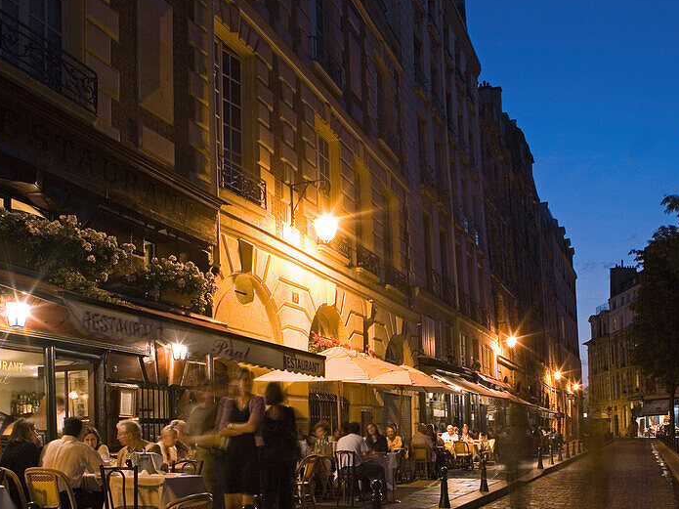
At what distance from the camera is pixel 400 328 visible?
2778cm

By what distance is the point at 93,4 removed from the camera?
12.9 metres

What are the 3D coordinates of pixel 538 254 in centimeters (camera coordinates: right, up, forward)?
(1460, 0, 6605)

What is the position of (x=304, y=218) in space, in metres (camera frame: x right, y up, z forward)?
(-0.76, 0.78, 19.82)

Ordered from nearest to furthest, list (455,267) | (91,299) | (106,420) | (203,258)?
1. (91,299)
2. (106,420)
3. (203,258)
4. (455,267)

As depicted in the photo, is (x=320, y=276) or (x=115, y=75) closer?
(x=115, y=75)

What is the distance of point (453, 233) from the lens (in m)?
35.8

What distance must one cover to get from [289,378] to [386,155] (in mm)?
13190

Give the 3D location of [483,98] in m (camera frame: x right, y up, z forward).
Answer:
(7.54, 8.19, 47.72)

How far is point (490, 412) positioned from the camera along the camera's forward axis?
133ft

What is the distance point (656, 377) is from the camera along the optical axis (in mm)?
41561

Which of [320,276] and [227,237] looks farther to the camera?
[320,276]

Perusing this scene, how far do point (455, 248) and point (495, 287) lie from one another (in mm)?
9680

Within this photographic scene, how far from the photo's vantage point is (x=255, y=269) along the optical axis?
17034mm

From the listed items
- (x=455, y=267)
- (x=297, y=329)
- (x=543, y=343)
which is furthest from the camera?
(x=543, y=343)

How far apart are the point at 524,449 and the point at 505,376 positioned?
38071 mm

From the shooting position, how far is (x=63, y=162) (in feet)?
38.5

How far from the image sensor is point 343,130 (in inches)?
919

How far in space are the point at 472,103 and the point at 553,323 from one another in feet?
112

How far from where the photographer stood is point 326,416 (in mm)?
21316

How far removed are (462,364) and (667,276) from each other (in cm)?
876

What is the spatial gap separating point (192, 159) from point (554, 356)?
61.6 metres
